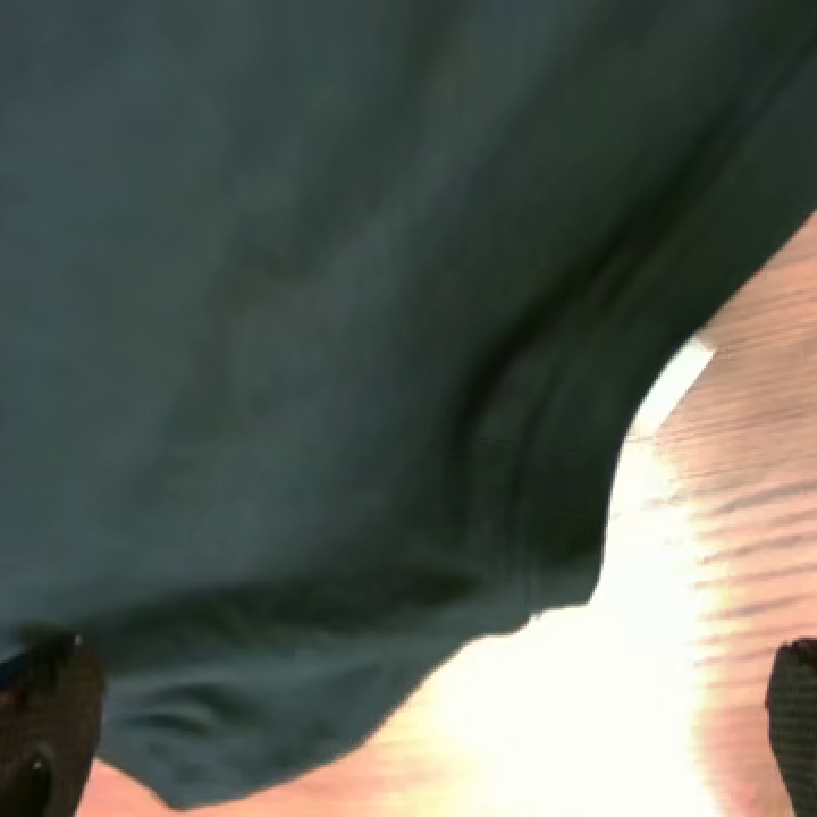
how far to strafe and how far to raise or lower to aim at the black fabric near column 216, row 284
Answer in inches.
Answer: left: 2.4 in, up: 0.6 in
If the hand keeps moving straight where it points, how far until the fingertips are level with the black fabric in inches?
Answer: 5.2 in
